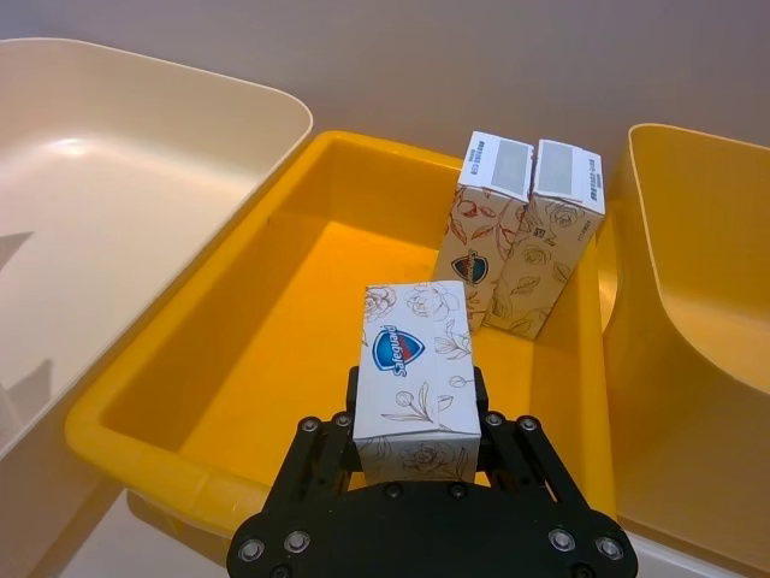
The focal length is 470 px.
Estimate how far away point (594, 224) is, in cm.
22.7
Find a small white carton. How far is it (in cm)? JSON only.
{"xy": [566, 210], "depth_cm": 22.7}
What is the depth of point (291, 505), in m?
0.12
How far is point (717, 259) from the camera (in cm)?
31.1
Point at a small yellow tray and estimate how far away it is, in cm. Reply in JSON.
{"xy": [188, 412], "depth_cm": 21.4}
